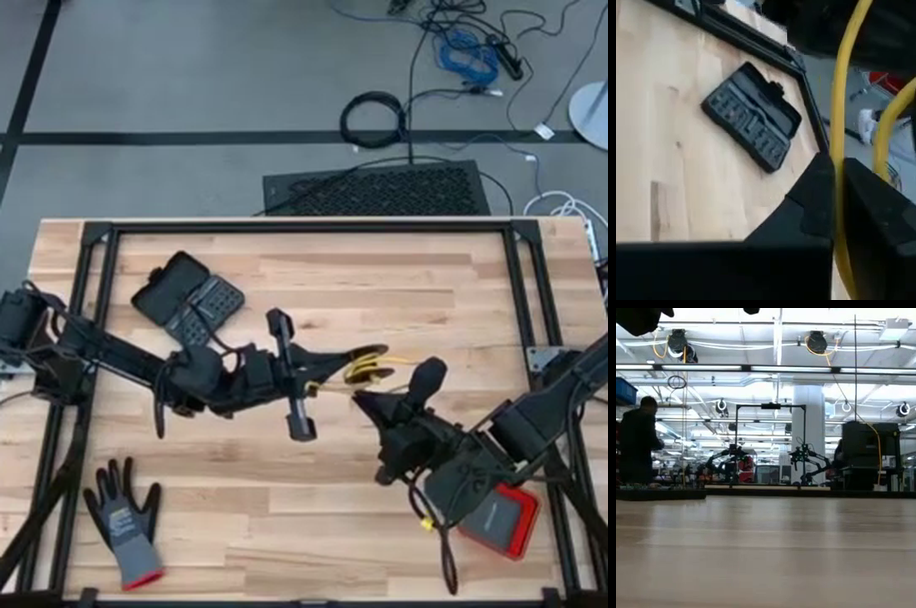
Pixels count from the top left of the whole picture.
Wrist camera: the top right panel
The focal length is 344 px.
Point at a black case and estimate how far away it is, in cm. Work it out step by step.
Location: (751, 115)
Edge pixels: (723, 80), (789, 145)
Span in the image = √((789 − 723)² + (145 − 80)²) = 93 px
Actual span ≈ 15.5 cm
Distance = focal length × actual span ÷ span in the image = 344 × 15.5 ÷ 93 = 57.3 cm
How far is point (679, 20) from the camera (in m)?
0.60
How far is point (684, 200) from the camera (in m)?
0.40
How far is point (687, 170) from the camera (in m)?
0.43
